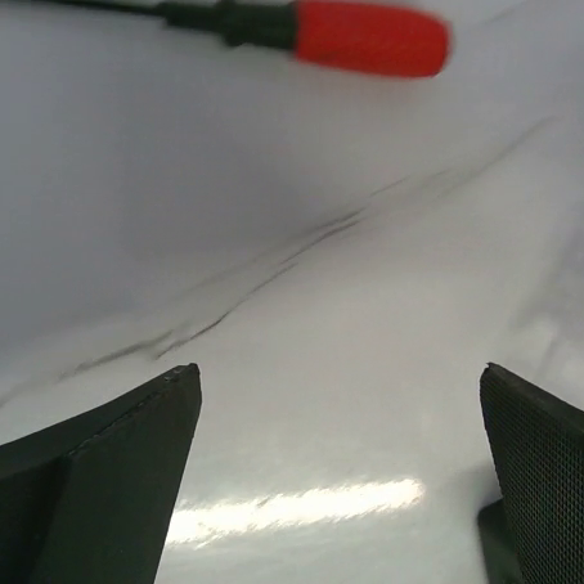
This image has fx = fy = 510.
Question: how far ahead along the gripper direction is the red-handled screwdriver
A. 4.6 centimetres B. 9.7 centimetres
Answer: B

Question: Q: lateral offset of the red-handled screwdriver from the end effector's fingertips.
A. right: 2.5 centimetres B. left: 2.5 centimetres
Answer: A

